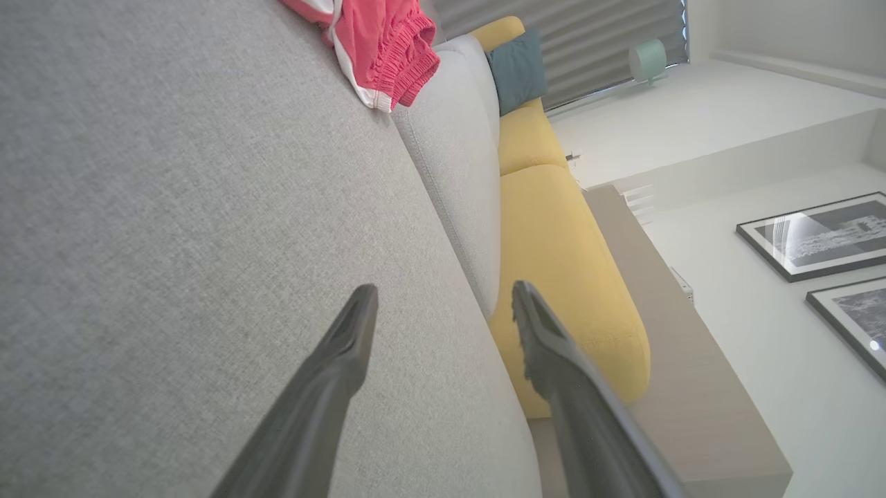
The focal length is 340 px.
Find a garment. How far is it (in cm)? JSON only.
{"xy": [379, 32], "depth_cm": 29.8}
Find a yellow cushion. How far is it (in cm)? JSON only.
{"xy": [555, 251], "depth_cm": 103.8}
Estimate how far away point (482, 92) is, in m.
1.512
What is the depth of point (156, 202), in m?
0.132
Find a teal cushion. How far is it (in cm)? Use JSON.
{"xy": [515, 57], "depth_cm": 241.9}
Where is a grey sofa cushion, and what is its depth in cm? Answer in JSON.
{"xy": [213, 196], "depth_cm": 15.4}
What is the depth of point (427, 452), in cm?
27.3
